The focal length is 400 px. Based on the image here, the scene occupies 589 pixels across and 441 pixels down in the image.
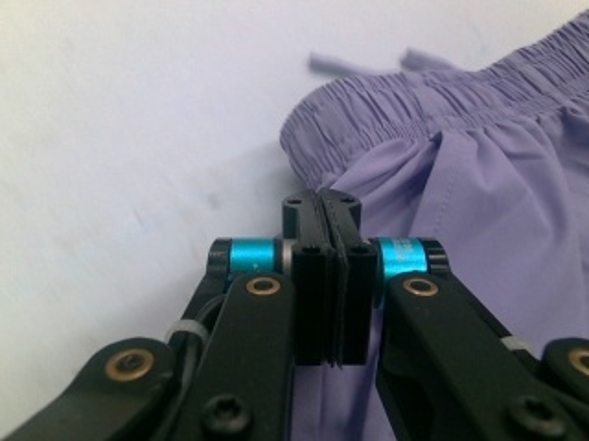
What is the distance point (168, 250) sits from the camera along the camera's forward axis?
14.3cm

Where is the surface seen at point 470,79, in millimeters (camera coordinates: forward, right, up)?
(200, 87, 70)

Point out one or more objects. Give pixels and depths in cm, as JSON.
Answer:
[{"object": "shorts", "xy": [536, 184], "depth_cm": 18.2}]

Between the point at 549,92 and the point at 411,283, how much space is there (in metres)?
0.182

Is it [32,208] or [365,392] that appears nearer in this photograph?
[365,392]

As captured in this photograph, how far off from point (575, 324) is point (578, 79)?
136 mm

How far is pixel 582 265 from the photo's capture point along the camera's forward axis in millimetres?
172

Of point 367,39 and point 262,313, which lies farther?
point 367,39

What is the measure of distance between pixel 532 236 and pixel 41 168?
200mm

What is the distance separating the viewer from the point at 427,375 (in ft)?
0.204

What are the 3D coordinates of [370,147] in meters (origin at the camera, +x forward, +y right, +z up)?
(0.171, 0.032, 0.031)

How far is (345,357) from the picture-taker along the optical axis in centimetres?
9.0

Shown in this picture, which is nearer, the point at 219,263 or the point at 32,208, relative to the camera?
the point at 219,263

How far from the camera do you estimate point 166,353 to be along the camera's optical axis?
0.202 ft

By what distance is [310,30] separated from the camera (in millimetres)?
237

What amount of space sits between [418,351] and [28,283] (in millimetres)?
124

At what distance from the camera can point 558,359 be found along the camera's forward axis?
0.061m

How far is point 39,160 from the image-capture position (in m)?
0.154
